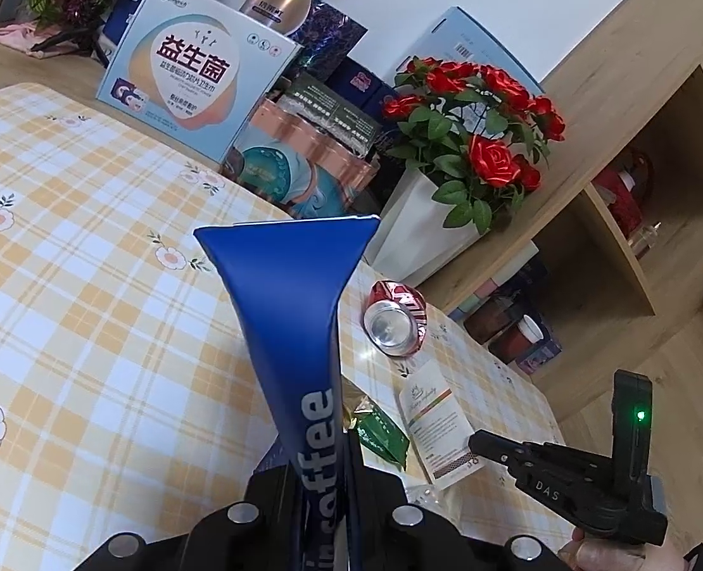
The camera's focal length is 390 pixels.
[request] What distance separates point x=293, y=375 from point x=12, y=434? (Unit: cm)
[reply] Straight line: 19.4 centimetres.
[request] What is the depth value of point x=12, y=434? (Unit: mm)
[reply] Point x=12, y=434 sits about 140 millimetres away.
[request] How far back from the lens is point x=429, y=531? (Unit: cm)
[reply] About 6.7 centimetres.
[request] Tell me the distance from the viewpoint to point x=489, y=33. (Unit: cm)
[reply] It's roughly 64.6 centimetres from the lens.
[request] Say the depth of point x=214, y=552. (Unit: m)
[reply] Roughly 0.057 metres.
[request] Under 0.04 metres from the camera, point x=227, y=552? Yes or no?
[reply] no
